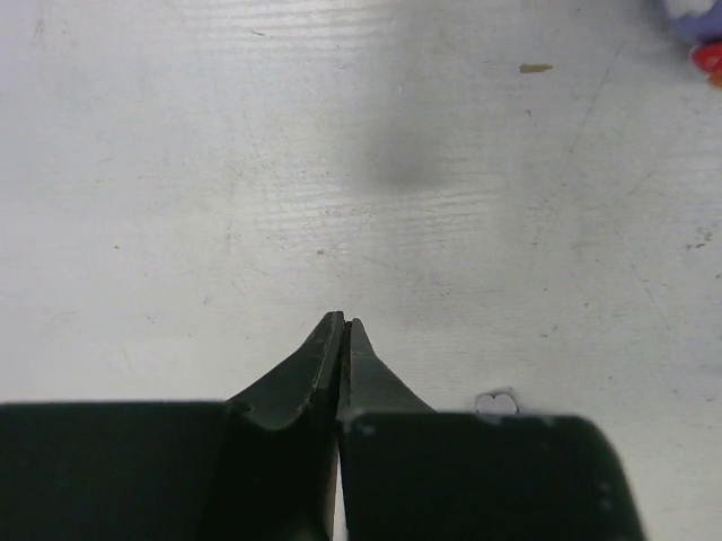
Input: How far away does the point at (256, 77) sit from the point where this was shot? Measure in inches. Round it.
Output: 7 in.
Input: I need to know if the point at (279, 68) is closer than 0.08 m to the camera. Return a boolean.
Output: False
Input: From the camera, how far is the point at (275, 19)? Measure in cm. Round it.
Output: 18 cm.
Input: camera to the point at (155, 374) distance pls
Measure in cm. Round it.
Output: 28 cm.
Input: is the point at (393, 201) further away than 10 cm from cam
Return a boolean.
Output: True
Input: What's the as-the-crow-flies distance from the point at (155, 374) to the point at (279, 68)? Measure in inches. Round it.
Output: 8 in.
